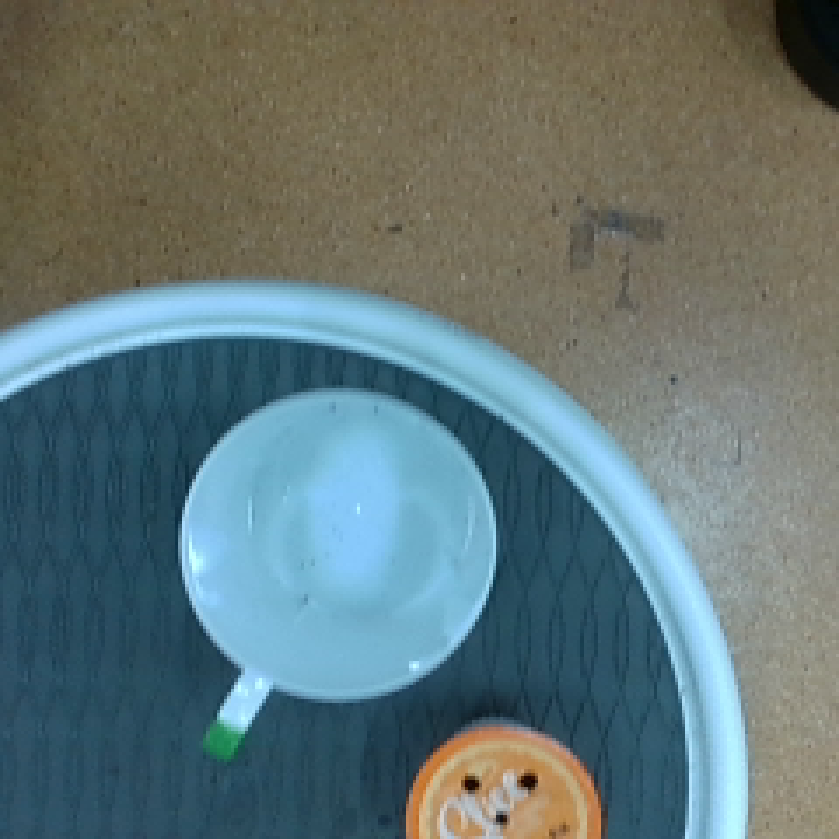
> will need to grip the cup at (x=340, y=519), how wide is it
2.8in
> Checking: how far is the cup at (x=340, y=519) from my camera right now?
12.4in
